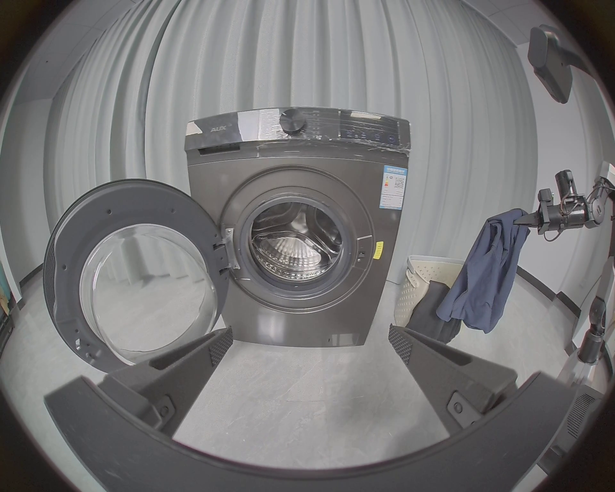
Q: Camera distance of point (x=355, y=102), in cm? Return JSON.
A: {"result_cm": 66.3}
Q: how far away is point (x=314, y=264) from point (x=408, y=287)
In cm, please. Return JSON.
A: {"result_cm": 44.7}
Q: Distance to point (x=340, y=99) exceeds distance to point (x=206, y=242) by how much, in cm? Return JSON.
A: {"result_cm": 30.5}
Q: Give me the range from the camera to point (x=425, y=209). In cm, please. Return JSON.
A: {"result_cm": 92.6}
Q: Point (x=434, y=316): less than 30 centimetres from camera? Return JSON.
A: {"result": false}
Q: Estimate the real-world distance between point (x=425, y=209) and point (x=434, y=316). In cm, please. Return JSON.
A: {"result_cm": 72.3}
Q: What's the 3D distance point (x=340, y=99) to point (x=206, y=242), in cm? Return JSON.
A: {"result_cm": 90.9}
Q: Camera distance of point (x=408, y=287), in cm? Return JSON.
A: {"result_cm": 66.4}
